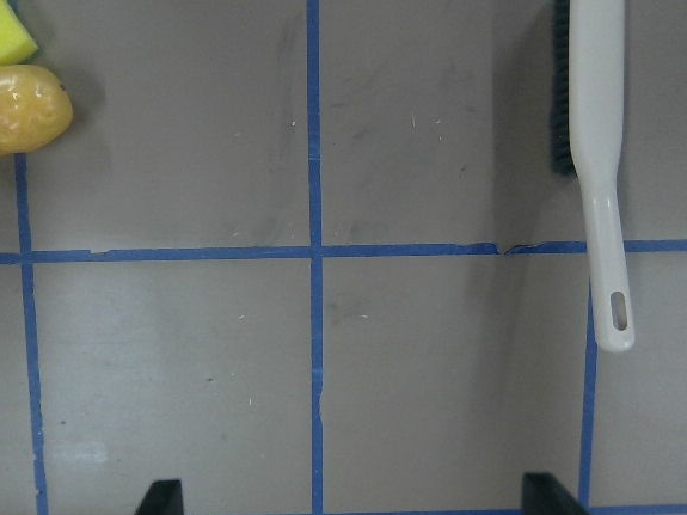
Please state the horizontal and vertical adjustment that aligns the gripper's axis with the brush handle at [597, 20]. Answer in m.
right by 0.198 and up by 0.227
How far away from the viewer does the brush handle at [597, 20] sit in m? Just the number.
0.403
